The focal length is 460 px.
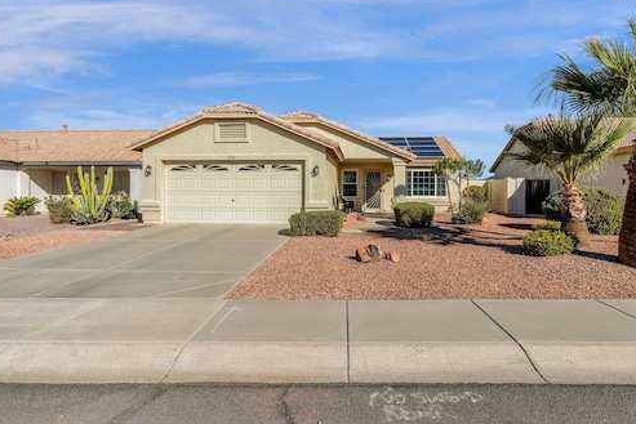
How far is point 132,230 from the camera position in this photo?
53.0ft

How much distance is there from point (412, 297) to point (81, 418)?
4.59m

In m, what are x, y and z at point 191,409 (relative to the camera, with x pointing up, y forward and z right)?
(-1.62, 3.92, -1.04)

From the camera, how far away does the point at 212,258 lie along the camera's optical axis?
10.5 meters

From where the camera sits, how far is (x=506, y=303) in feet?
21.5

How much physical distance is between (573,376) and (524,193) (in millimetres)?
21839

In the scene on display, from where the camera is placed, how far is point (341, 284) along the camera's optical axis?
776 centimetres

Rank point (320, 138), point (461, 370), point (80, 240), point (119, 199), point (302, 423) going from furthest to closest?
point (119, 199), point (320, 138), point (80, 240), point (461, 370), point (302, 423)

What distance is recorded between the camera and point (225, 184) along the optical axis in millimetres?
17929

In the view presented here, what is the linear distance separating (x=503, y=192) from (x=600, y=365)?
22.1m

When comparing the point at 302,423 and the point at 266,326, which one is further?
the point at 266,326

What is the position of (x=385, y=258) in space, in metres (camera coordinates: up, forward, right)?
(-0.98, 9.78, 1.43)

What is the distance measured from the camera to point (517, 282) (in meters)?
7.67

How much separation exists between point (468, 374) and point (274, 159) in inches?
547

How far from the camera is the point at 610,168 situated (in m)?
19.8

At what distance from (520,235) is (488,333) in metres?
9.67

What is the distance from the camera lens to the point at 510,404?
3864 millimetres

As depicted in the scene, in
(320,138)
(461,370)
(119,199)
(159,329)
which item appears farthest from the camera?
(119,199)

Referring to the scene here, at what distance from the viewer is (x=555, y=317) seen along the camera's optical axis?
5.85 m

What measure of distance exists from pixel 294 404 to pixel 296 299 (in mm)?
2999

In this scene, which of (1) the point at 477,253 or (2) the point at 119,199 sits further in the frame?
(2) the point at 119,199

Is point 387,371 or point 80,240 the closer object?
point 387,371

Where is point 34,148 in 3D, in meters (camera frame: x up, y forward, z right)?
(3.67, 27.21, -16.30)
